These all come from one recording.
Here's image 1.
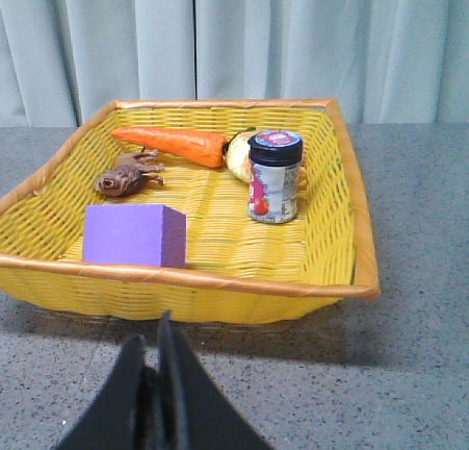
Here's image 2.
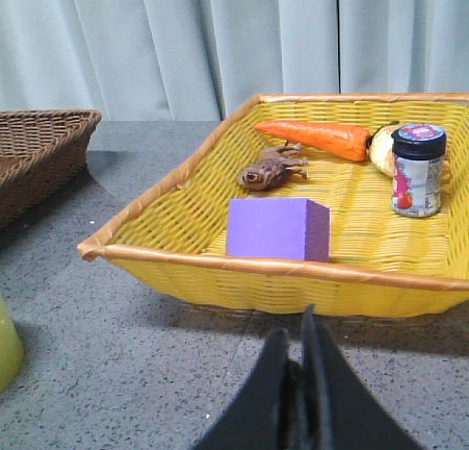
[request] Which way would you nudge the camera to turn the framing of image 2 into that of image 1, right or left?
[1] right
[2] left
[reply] [1]
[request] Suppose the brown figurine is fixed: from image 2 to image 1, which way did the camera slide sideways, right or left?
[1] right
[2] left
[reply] [1]
